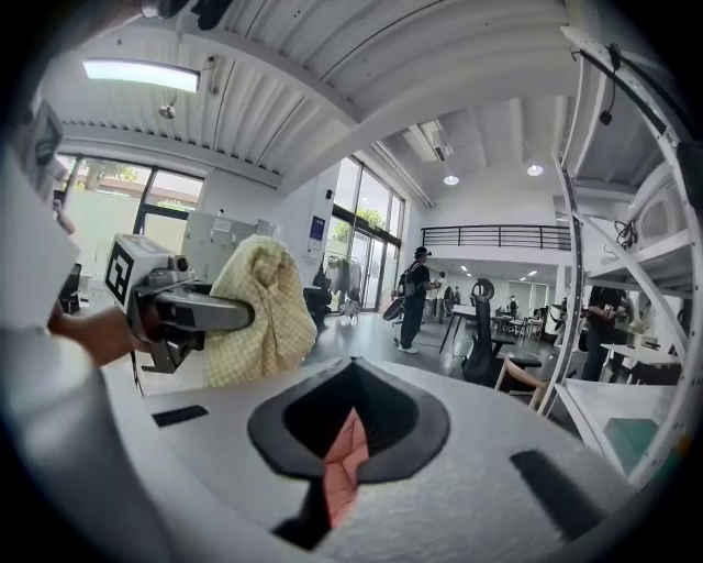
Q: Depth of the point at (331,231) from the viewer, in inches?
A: 159.2 inches
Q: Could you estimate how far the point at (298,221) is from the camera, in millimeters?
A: 3064 millimeters
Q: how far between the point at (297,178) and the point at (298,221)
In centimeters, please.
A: 96.5 centimeters
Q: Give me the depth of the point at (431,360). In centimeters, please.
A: 221.9 centimeters
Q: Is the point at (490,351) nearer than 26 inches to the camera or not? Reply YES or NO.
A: NO
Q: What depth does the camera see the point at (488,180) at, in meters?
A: 4.881 meters
